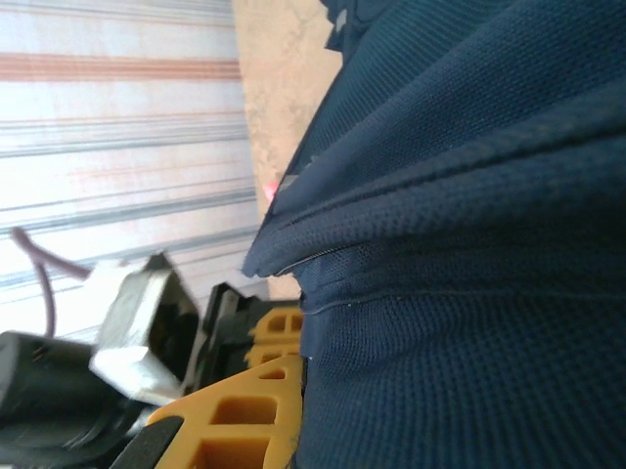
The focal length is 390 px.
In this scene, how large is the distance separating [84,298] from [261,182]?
344 millimetres

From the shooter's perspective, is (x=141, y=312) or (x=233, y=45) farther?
(x=233, y=45)

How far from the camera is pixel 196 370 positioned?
0.207 meters

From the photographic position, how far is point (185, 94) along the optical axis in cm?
64.8

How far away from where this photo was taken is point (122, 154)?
0.615m

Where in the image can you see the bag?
(460, 293)

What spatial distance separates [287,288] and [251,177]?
22.9cm

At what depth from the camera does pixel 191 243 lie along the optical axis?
2.272 feet

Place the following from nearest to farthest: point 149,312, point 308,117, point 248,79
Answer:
point 149,312 < point 308,117 < point 248,79

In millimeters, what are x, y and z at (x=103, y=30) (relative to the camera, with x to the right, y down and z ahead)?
(-311, -302, 573)

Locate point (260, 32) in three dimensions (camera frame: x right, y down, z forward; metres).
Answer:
(-0.072, -0.285, 0.547)

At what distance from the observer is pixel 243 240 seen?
0.740 metres

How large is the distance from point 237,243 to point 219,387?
0.674m

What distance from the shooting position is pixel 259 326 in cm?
20.9

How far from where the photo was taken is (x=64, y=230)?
0.587 m

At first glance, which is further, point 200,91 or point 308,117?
point 200,91

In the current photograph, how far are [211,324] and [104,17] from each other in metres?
0.567

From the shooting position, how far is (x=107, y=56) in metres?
0.581
